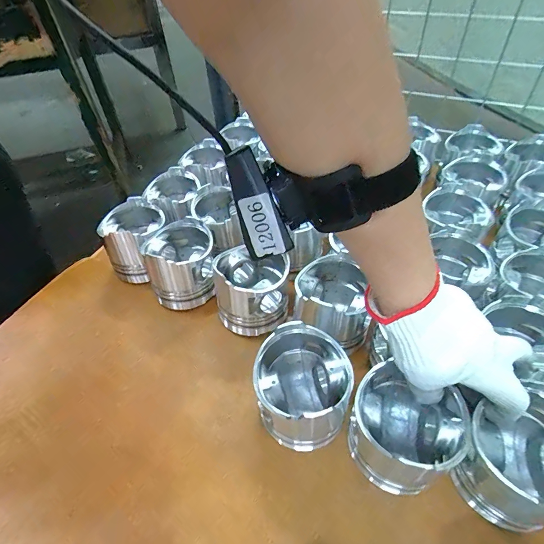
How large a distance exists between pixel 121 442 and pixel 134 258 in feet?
0.771

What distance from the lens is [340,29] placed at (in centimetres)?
15.4

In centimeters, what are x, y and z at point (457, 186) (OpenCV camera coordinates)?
(25.2, -11.6, 46.9)

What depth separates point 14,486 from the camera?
0.330 metres

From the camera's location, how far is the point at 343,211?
0.638ft

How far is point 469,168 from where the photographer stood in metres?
0.524

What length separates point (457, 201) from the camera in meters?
0.478

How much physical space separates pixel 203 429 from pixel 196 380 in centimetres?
5.5

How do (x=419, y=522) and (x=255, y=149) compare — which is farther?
(x=255, y=149)

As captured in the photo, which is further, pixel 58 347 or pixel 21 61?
pixel 21 61

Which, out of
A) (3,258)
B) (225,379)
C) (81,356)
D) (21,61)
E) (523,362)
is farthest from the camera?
(21,61)

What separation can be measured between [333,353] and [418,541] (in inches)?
6.54

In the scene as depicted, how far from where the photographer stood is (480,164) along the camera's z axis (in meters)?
0.515

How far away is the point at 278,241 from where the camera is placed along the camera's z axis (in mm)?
218

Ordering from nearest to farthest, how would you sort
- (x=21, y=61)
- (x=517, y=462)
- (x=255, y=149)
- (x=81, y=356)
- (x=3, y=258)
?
(x=517, y=462) < (x=81, y=356) < (x=3, y=258) < (x=255, y=149) < (x=21, y=61)

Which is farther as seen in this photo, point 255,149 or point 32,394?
point 255,149

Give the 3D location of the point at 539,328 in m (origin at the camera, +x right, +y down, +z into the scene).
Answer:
(0.268, 0.057, 0.348)

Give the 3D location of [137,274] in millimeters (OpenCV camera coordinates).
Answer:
(-191, 4, 492)

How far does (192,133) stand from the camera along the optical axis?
1333 mm

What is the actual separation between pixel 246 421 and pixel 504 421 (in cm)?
22.9

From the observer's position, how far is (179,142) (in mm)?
1340

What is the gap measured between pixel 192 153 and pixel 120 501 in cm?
50.5
